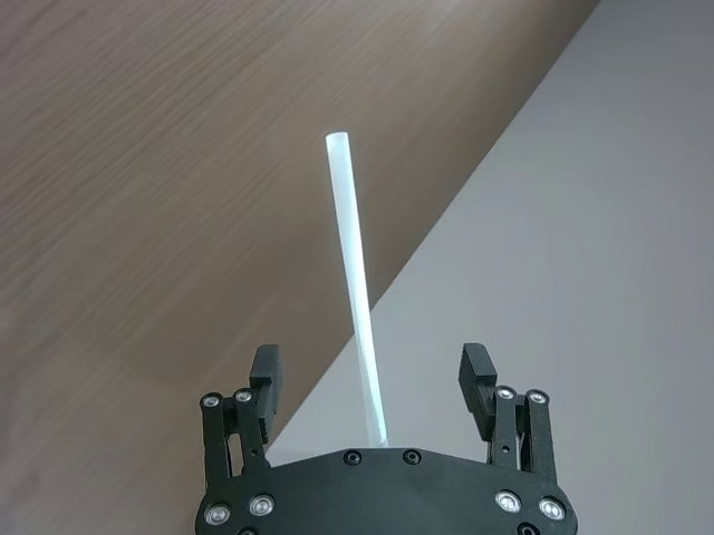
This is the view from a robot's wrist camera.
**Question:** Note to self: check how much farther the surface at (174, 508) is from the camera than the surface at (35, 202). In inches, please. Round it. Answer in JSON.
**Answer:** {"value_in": 13}

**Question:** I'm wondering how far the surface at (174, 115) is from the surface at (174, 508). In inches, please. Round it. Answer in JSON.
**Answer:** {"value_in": 21}

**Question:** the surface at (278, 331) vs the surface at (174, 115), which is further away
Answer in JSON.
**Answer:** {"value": "surface at (278, 331)"}

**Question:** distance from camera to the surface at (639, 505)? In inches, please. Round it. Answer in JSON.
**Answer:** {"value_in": 20}

